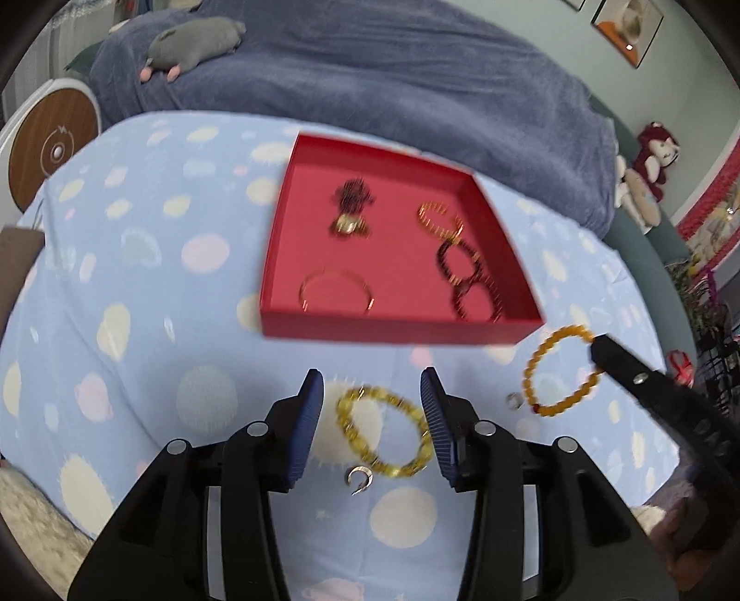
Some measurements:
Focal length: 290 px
[request] Camera-to-spot at (258,201) range?
[reply] 0.276 m
[request] What's the distance from my viewpoint to the spot at (596,361)?
[reply] 0.117 m
[request] Hey, which is nearer the camera, the spot at (532,198) or the spot at (340,195)?
[reply] The spot at (340,195)
[request] Estimate the camera's range to the spot at (519,349).
[reply] 0.268 m
[request] Checking: how far is the spot at (440,297) from my camera right now?
[reply] 0.273 m
